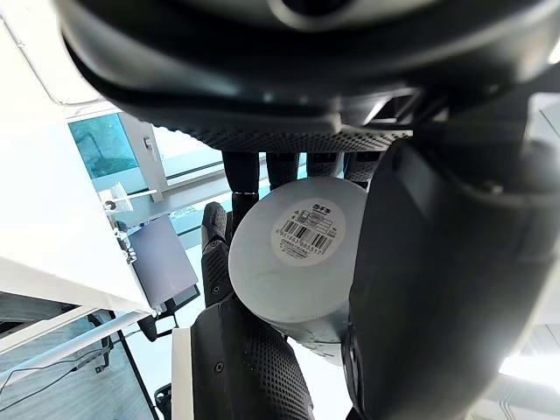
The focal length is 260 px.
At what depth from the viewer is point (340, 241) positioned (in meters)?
0.090

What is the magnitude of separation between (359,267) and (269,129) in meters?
0.041

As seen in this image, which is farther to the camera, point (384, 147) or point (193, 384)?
point (193, 384)

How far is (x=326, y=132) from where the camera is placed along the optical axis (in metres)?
0.064

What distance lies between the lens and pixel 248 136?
0.238ft

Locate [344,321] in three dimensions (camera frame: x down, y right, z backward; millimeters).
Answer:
(30, 16, -81)

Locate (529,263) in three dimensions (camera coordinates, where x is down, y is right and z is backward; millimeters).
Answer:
(6, 39, -42)

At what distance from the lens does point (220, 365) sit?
11.6cm

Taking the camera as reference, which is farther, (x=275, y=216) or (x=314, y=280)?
(x=275, y=216)

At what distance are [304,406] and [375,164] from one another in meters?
0.113

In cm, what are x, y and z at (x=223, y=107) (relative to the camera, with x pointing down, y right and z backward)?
(-2.5, -1.5, -5.5)

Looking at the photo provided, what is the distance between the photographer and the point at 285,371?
0.400 ft

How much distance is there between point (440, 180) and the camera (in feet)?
0.148

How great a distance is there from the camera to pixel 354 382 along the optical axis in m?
0.070

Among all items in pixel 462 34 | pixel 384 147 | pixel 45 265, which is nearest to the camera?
pixel 462 34

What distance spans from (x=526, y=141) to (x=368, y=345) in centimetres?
5.1

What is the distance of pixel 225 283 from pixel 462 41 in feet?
0.467

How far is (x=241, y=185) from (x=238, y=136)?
57 millimetres

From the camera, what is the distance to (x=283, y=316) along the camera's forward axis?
0.270 feet

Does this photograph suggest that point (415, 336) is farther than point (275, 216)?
No

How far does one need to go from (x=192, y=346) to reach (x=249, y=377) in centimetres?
3.8

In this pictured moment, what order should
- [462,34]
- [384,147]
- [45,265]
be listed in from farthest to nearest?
[45,265] > [384,147] > [462,34]

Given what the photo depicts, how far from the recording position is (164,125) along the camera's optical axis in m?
0.064
